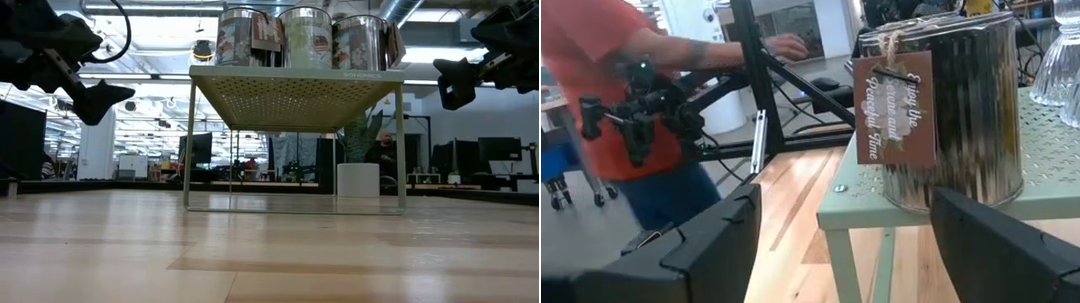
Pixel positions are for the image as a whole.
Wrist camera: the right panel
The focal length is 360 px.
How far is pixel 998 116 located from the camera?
0.165 metres

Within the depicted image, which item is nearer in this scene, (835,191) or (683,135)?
(835,191)

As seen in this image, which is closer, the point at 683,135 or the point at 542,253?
the point at 683,135

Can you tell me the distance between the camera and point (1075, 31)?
0.280 meters

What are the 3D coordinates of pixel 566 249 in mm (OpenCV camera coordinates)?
(-1468, 588, 2164)

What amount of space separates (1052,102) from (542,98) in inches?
129.16

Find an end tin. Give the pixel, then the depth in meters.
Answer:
[945, 105], 0.160 meters

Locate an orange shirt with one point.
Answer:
(582, 50)

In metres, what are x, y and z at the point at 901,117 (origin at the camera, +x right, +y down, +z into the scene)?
(0.041, -0.015, 0.160)

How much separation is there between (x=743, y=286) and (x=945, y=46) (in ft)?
0.408

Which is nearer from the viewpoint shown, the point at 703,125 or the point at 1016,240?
the point at 1016,240

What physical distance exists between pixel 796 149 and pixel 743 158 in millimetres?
127

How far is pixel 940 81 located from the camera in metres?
0.157

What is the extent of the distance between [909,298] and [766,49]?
0.607 metres

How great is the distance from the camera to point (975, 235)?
0.082 metres

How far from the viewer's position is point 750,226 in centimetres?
9.4

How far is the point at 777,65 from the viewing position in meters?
0.769

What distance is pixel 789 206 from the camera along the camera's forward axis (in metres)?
0.560

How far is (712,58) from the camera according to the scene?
2.566 ft
